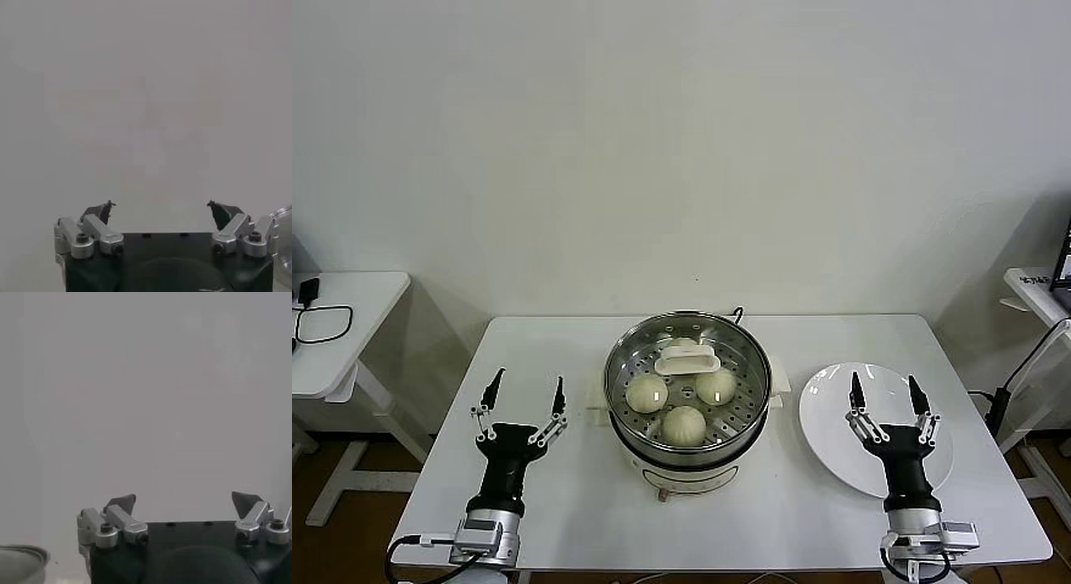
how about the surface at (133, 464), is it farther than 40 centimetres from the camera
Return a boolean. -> True
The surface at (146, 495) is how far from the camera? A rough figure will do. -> Somewhere near 64 centimetres.
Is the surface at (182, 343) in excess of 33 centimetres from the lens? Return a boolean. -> True
